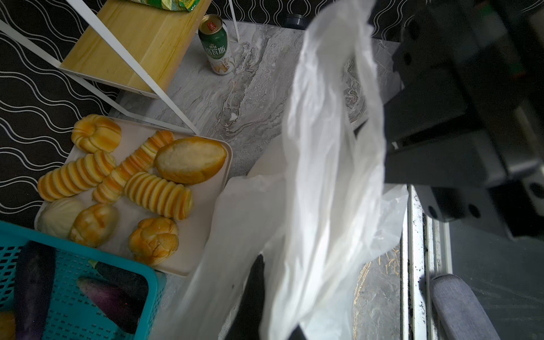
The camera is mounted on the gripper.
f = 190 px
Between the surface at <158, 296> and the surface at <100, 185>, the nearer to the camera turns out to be the surface at <158, 296>.
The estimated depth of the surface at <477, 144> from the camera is 7 centimeters.
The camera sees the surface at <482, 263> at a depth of 36 centimeters.
